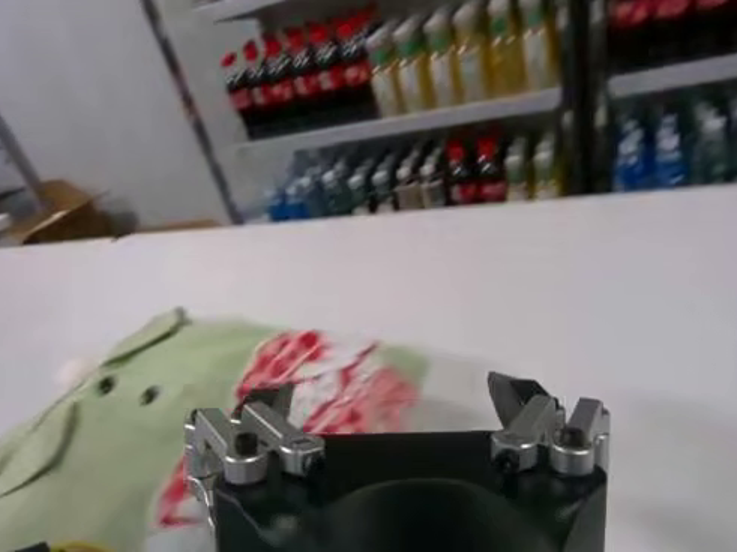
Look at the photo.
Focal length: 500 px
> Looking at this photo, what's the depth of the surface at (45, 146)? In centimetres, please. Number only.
263.4
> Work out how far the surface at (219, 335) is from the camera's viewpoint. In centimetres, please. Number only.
44.5
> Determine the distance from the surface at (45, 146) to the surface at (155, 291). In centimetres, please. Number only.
261.9
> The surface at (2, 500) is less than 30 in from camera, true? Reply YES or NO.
YES
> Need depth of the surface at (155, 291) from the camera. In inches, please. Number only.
22.2
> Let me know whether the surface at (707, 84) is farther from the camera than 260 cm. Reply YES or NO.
NO
